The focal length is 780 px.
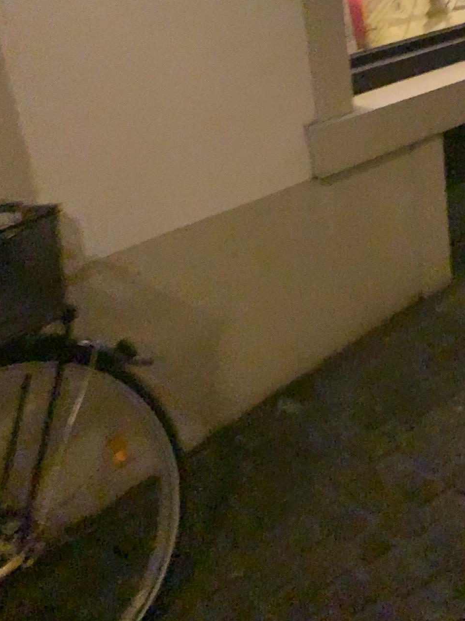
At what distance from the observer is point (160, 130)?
6.04 ft

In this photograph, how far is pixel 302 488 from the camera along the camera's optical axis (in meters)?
1.95

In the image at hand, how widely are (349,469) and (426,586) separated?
396 mm

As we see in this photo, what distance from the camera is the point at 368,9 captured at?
2.98m

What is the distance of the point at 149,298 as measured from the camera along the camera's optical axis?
1.94m

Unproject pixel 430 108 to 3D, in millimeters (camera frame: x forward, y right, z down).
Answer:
(2408, 628, -640)

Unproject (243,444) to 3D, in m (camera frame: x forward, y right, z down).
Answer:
(2.14, 0.03, 0.36)

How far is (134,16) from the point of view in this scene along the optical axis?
1.72 m

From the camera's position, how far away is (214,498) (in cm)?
197

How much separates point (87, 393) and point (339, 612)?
29.3 inches

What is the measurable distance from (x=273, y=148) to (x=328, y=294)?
51 centimetres

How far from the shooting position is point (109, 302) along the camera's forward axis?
6.13 feet

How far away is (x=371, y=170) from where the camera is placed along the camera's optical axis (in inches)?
92.5

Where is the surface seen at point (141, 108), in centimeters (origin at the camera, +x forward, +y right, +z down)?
(179, -21, -47)

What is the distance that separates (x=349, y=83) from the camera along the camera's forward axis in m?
2.50

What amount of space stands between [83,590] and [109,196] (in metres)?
0.88

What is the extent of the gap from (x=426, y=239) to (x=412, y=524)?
1114 mm

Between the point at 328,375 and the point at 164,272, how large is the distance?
675mm
